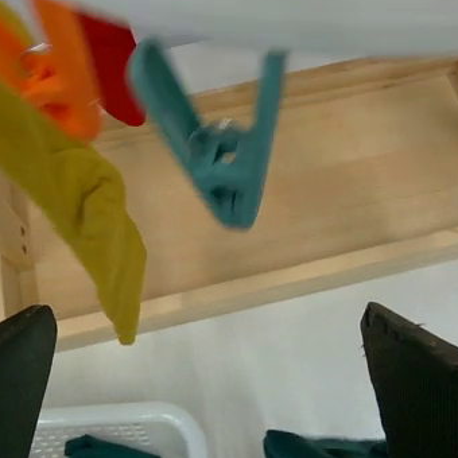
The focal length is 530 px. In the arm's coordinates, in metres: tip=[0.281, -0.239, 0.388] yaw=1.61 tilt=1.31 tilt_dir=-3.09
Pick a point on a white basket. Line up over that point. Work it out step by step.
White basket: at (155, 427)
Going straight down, the gripper lands at: (219, 442)
Error right in the picture ≈ -0.049 m
Error up in the picture ≈ 0.003 m
Picture right, in the arm's axes = (cos(yaw), sin(yaw)) = (cos(1.61), sin(1.61)) = (-0.039, 0.999)
Picture up, in the arm's axes = (-sin(yaw), cos(yaw)) = (-0.999, -0.039)
Move = error right × picture right + error up × picture up = -0.049 × (-0.039, 0.999) + 0.003 × (-0.999, -0.039) = (-0.001, -0.049) m
Target = tip + move = (0.281, -0.239) + (-0.001, -0.049) = (0.280, -0.288) m
Distance to move = √((-0.001)² + (-0.049)²) = 0.049 m
Lined up before the move (within 0.02 m)? 0.049 ≥ 0.02, so no
